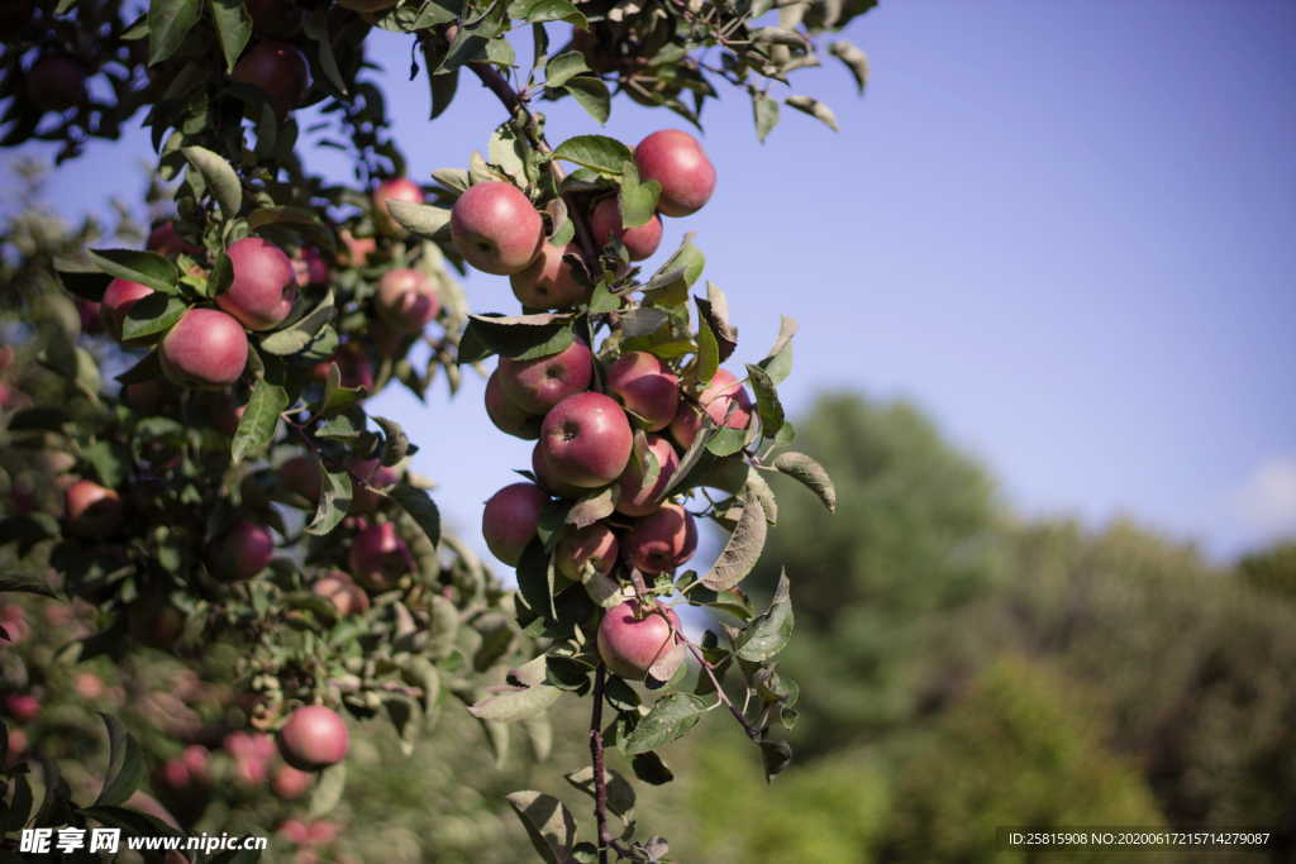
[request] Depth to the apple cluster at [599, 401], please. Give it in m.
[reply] 0.878
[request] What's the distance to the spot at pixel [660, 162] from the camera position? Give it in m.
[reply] 0.988
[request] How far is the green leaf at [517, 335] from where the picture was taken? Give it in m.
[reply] 0.902
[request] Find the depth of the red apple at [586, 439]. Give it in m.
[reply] 0.856
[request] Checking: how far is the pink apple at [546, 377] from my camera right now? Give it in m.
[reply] 0.911
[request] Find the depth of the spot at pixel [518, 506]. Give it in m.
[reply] 0.930
